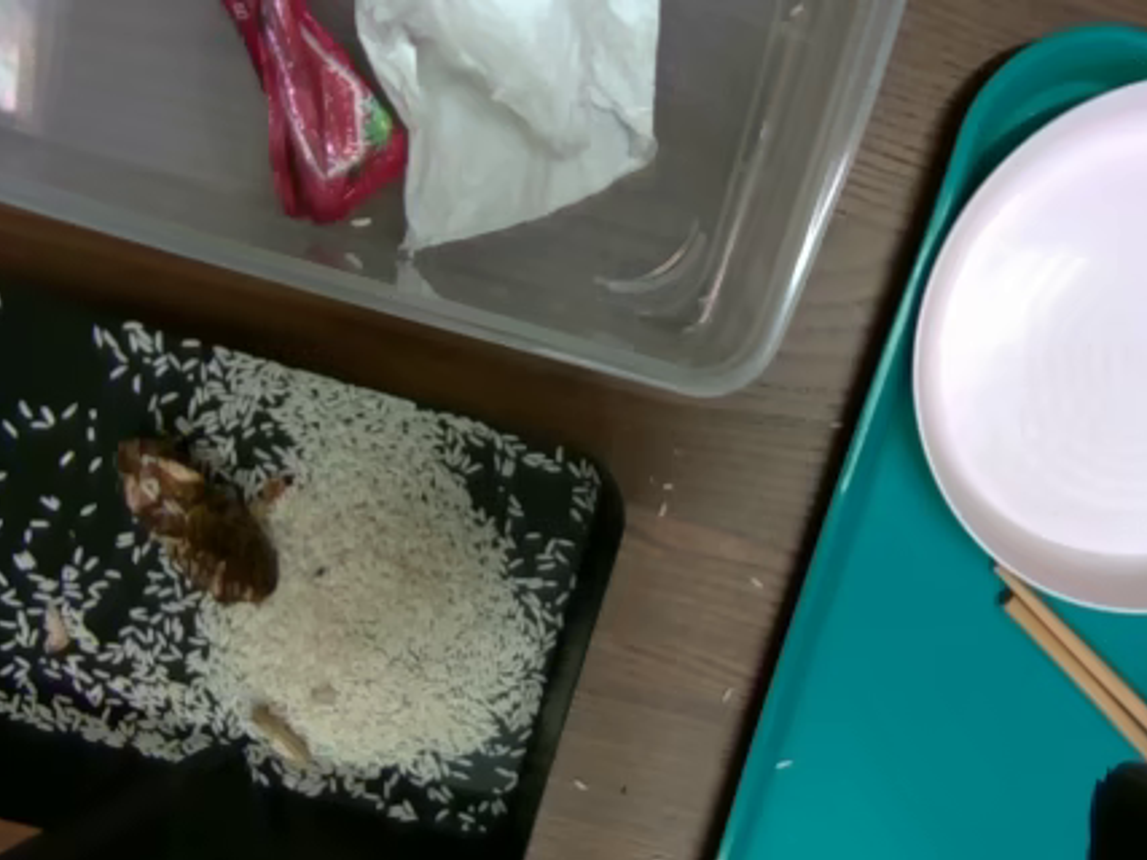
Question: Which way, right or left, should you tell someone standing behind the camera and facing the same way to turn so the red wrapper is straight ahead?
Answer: left

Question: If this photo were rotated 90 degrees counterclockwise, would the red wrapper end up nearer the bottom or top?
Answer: bottom

